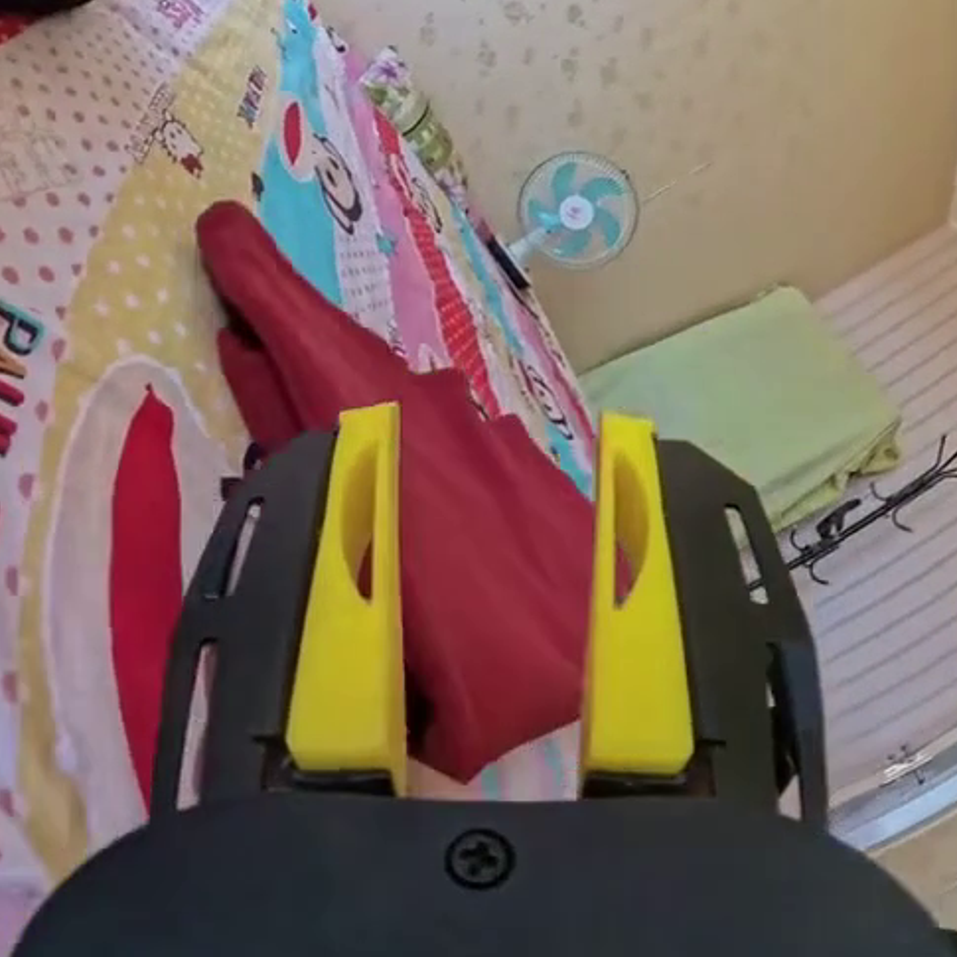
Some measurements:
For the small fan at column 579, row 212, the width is 0.42 m.
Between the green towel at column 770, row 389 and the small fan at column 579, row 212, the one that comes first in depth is the small fan.
